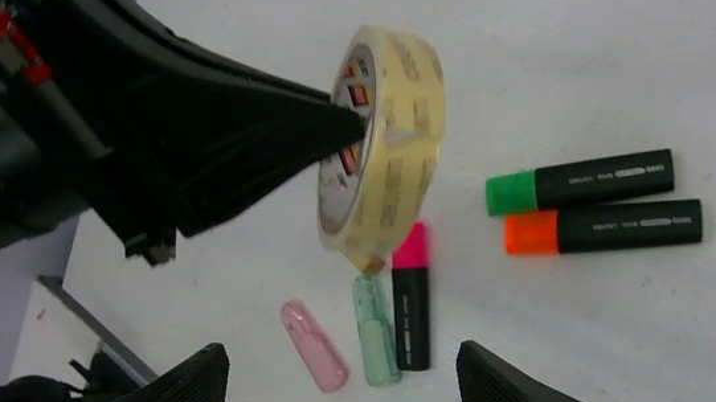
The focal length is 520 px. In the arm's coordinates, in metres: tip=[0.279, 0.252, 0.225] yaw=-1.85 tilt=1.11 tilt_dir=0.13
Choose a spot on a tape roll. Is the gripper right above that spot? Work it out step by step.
Tape roll: pixel (373, 183)
Spot straight below the gripper: (565, 331)
Offset right in the image ≈ -0.010 m
Offset up in the image ≈ 0.053 m
Image right, in the arm's axes = (cos(yaw), sin(yaw)) = (cos(-1.85), sin(-1.85)) = (-0.276, -0.961)
Image up, in the arm's axes = (-sin(yaw), cos(yaw)) = (0.961, -0.276)
Move = offset right × image right + offset up × image up = -0.010 × (-0.276, -0.961) + 0.053 × (0.961, -0.276) = (0.054, -0.005) m
Target = tip + move = (0.279, 0.252) + (0.054, -0.005) = (0.333, 0.247) m
Length of the move = √(0.054² + (-0.005)²) = 0.054 m
Lined up (within 0.02 m)? 0.054 ≥ 0.02, so no
